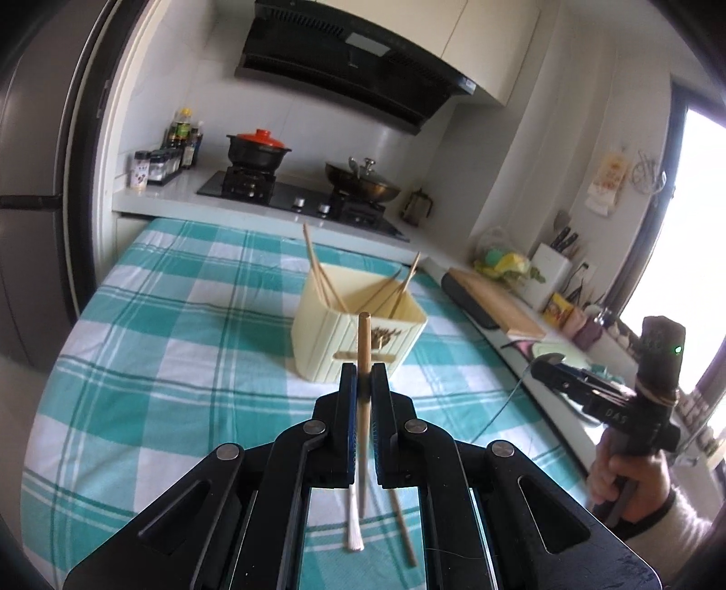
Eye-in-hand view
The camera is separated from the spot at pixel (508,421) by 446 mm.
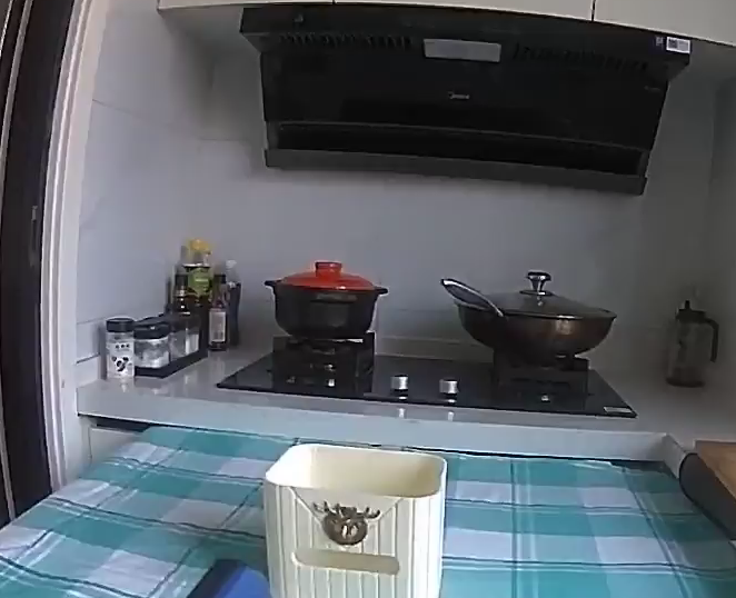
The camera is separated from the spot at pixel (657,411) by 1146 mm.
